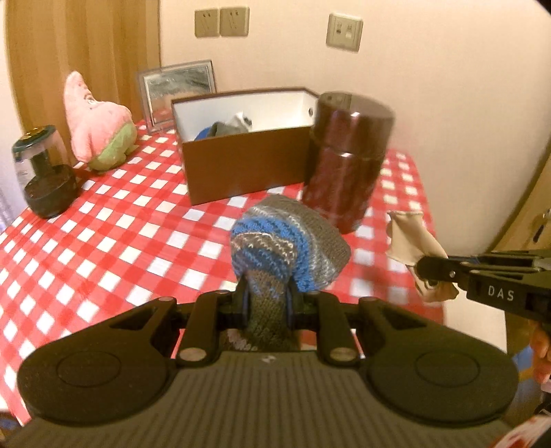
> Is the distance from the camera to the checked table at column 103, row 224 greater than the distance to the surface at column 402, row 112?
No
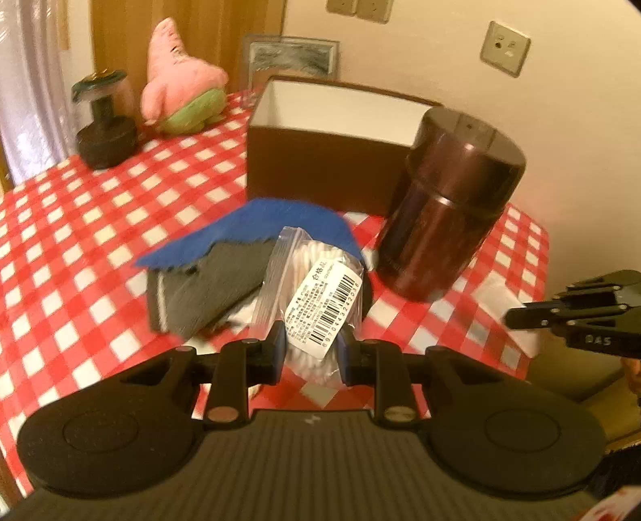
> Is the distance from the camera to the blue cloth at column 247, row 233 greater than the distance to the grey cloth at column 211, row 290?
Yes
